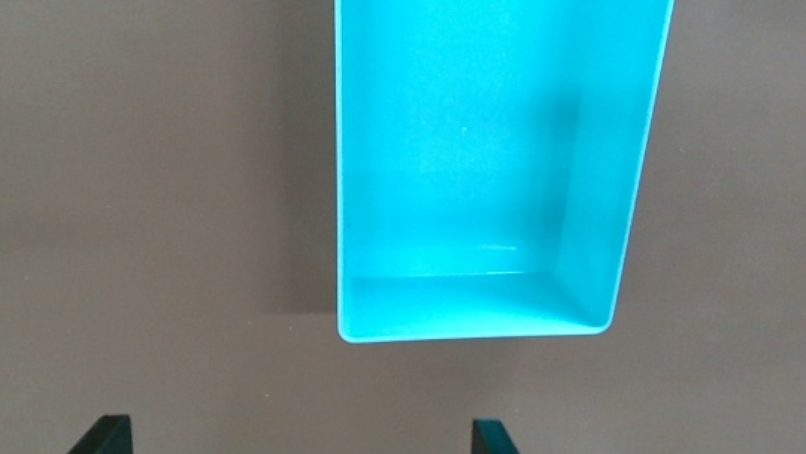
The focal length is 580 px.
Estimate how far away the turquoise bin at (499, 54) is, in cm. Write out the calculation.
Physical size: about 25.7 cm
Edge pixels: (338, 135), (647, 135)
Size in pixels = 647 - 338 = 309 px
Depth = focal length * physical size / size in pixels = 580 * 25.7 / 309 = 48.2 cm
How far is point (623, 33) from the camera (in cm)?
46.2
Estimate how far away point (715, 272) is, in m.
0.607
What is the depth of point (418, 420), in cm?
65.6
